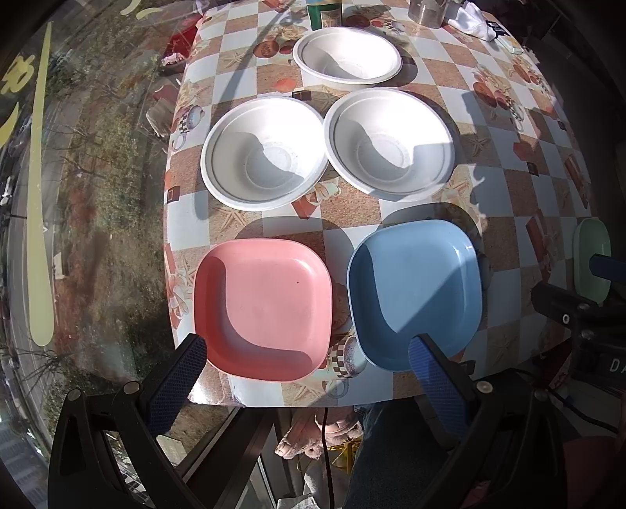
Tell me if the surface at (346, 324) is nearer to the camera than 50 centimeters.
yes
